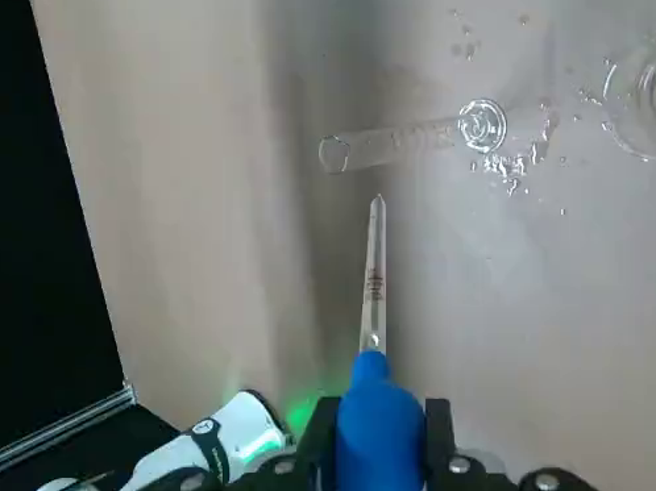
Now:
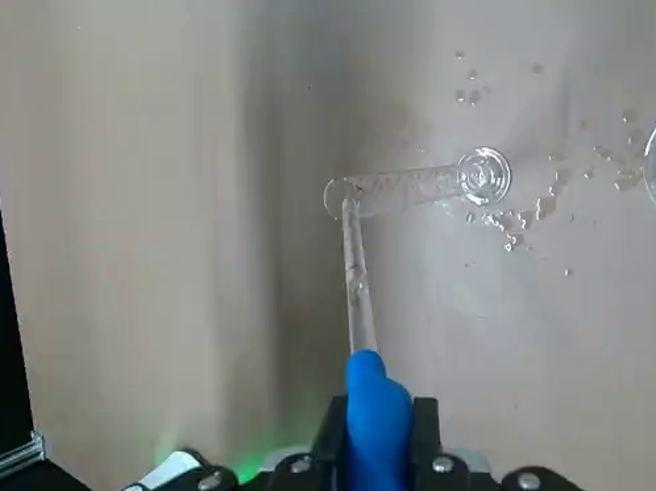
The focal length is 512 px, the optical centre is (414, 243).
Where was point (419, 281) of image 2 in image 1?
[432, 227]
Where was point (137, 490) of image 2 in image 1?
[208, 424]
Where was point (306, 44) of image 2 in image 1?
[317, 14]
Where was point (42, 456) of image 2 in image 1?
[134, 401]
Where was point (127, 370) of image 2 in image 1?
[193, 324]
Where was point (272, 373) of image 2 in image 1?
[313, 319]
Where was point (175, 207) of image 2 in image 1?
[219, 175]
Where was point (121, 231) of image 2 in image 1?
[176, 200]
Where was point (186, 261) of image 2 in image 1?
[232, 223]
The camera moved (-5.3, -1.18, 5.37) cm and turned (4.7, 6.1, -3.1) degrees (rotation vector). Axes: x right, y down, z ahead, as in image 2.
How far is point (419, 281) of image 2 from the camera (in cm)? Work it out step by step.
Match in image 1: (432, 227)
Lens distortion: small
With the camera's turn undone = (432, 227) rotated by (-4.7, -6.1, 3.1) degrees = (377, 269)
Parallax in x = 377 − 419 = -42 px
Pixels from centre = 377 − 414 = -37 px
Depth = (focal length × move right − pixels from centre × move ahead) / parallax = (512 × (-5.3) − (-37) × 5.37) / (-42) = (-2713.6 − (-198.69)) / (-42) = -2514.91 / (-42) = 59.9 cm
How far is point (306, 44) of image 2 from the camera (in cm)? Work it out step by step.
Match in image 1: (317, 14)
Lens distortion: small
With the camera's turn undone = (317, 14) rotated by (-4.7, -6.1, 3.1) degrees = (275, 52)
Parallax in x = 275 − 306 = -31 px
Pixels from centre = 275 − 414 = -139 px
Depth = (focal length × move right − pixels from centre × move ahead) / parallax = (512 × (-5.3) − (-139) × 5.37) / (-31) = (-2713.6 − (-746.43)) / (-31) = -1967.17 / (-31) = 63.5 cm
